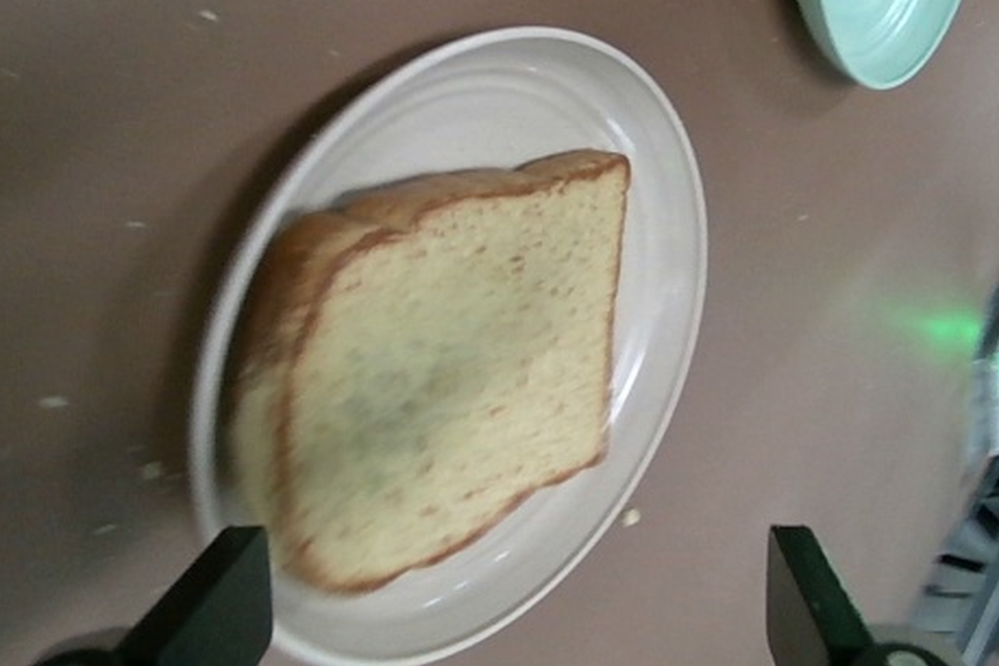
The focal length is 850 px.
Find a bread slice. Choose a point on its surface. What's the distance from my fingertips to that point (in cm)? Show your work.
Where the fingertips would meet: pixel (522, 543), depth ≈ 16.4 cm
Bread slice: pixel (425, 347), depth ≈ 24.6 cm
Forward = object depth - fingertip depth = 24.6 - 16.4 = 8.2 cm
Right of the fingertips ≈ -3.3 cm
Down from the fingertips ≈ -2.7 cm
Straight-line distance = √(forward² + right² + down²) = √(8.2² + (-3.3)² + (-2.7)²) = 9.2 cm
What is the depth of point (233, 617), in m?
0.135
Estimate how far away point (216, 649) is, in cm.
12.8
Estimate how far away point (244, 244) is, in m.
0.201
